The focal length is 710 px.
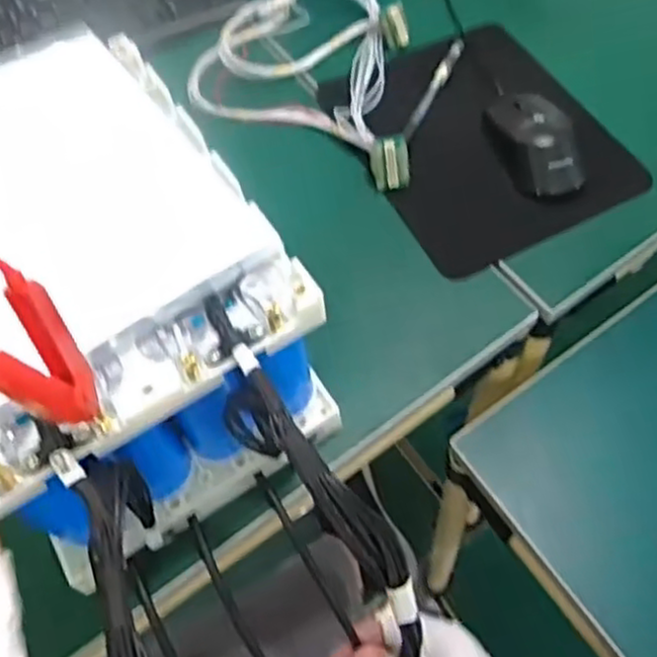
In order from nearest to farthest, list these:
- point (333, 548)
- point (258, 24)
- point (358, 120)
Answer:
point (358, 120), point (258, 24), point (333, 548)

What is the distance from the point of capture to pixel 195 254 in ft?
1.196

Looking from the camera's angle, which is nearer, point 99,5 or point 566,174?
point 566,174

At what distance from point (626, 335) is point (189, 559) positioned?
44.0 centimetres

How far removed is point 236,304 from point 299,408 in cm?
11.5

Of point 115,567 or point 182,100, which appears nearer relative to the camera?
point 115,567

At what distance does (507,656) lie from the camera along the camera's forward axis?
0.822 m

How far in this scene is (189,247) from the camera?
1.203 feet

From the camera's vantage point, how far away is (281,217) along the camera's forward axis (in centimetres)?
58.3

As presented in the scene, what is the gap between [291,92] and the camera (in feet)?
2.033

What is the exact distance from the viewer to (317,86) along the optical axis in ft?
2.045

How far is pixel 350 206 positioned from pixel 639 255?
23.9 centimetres

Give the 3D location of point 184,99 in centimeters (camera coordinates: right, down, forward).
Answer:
(-12.6, -20.2, 61.5)

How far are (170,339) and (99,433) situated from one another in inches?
1.99

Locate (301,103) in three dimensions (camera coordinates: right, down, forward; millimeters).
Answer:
(-24, -201, 617)

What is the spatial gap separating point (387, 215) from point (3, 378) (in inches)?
14.26

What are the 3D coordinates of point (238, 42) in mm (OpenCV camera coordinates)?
(-83, -262, 633)

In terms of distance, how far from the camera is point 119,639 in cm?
29.3

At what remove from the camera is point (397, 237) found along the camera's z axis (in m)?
0.549

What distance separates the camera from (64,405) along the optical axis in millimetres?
277

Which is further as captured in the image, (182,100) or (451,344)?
(182,100)

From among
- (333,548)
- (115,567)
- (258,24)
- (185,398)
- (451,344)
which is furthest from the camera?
(333,548)

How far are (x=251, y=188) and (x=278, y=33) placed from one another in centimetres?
17.9
